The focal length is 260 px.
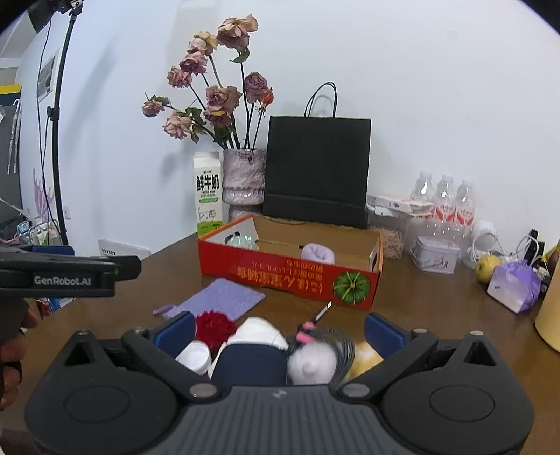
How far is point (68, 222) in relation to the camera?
3.982 ft

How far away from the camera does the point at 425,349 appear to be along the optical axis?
0.232 ft

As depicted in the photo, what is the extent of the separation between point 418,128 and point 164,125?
2.132 ft

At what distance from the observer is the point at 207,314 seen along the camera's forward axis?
0.32 metres

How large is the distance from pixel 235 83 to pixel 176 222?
541 millimetres

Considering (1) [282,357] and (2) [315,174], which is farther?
(2) [315,174]

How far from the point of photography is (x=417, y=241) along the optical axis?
0.58 meters

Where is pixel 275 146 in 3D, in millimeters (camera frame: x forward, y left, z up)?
(607, 12, 260)

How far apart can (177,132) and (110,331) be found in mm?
466

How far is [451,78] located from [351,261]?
0.59 metres

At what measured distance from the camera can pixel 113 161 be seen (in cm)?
93.4

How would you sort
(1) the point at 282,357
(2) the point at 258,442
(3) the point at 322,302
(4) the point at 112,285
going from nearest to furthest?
1. (2) the point at 258,442
2. (4) the point at 112,285
3. (1) the point at 282,357
4. (3) the point at 322,302

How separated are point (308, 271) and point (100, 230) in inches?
47.46

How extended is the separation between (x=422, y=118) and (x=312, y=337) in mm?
626

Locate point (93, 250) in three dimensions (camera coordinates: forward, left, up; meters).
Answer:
(1.190, 1.056, 0.008)

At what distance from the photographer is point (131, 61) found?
0.74 m

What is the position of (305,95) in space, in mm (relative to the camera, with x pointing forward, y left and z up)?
(630, -68, 439)

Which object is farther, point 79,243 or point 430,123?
point 79,243

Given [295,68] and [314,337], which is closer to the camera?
[314,337]

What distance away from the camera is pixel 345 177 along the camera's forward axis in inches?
22.30

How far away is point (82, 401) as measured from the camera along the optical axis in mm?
40

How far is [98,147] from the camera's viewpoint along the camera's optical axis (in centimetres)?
94.1

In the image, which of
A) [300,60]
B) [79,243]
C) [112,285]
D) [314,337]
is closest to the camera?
[112,285]
